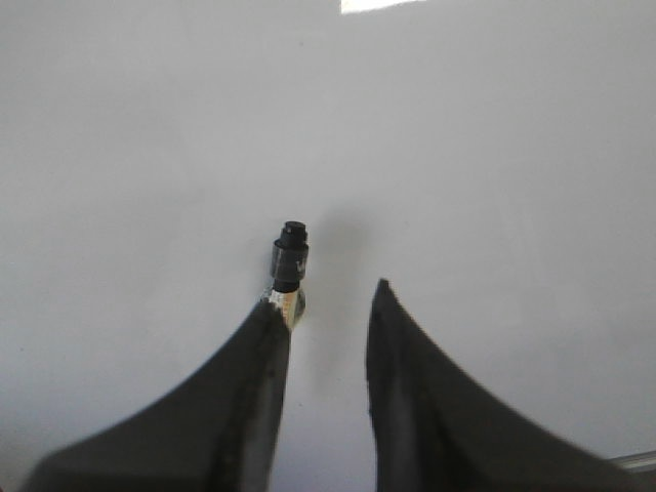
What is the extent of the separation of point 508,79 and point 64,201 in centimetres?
28.0

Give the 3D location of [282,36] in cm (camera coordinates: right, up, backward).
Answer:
(-2.7, 10.7, -28.9)

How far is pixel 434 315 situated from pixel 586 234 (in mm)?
112

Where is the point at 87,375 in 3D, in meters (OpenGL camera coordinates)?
(-0.166, -0.105, -0.350)

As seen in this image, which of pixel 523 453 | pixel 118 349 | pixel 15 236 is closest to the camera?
pixel 523 453

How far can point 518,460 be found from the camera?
0.059 m

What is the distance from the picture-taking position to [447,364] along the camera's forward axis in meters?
0.088

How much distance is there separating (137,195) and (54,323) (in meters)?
0.108

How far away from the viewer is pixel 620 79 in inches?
11.86

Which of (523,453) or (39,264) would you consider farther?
(39,264)

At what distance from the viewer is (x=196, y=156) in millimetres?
308

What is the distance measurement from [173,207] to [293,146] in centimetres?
8.5

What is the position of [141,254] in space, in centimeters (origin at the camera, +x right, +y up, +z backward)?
(-12.0, -2.0, -32.5)

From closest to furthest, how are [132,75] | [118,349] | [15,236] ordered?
[132,75] → [15,236] → [118,349]

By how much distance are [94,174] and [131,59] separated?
7.3 centimetres

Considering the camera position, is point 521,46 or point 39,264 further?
point 39,264

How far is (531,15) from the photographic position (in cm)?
28.9

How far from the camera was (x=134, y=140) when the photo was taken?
0.304 m

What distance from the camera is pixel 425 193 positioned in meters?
0.320

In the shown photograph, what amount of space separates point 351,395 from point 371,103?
0.677 feet

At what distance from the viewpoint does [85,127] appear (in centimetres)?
30.0

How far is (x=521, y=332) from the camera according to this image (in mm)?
353
